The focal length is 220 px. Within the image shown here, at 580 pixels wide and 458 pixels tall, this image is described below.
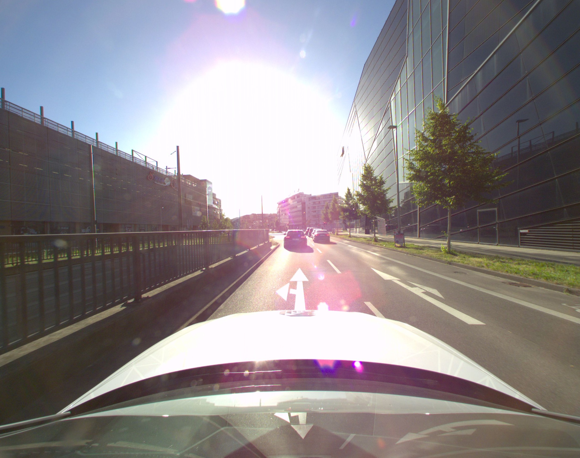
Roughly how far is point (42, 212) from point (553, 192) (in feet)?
209

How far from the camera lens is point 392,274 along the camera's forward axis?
7118 mm

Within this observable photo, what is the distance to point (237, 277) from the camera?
20.6ft

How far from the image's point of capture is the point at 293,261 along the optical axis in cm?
1020

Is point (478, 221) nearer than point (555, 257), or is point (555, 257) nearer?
point (555, 257)

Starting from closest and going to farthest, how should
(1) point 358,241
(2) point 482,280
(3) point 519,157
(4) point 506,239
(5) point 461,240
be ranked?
(2) point 482,280 < (3) point 519,157 < (4) point 506,239 < (5) point 461,240 < (1) point 358,241

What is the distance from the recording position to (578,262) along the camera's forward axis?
728 cm

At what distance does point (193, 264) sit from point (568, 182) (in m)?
15.0

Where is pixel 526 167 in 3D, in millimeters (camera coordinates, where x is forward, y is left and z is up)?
(10954, -11721, 3015)

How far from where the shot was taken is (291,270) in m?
8.06

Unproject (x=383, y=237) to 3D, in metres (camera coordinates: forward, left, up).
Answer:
(26.76, -11.06, -1.18)

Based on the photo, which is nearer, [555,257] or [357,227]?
[555,257]

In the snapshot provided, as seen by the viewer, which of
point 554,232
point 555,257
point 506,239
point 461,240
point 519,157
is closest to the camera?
point 555,257

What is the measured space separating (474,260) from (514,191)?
250 inches

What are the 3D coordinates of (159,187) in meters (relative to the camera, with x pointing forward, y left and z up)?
(72.24, 44.69, 13.32)

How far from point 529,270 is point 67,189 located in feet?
214

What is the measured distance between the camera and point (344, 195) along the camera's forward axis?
30.5m

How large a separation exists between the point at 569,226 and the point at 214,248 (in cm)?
1442

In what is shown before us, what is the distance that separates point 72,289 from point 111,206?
66368 mm

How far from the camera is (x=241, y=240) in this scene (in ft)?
30.2

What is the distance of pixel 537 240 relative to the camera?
35.2ft

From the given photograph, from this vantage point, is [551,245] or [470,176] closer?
[470,176]

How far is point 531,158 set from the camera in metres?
10.7
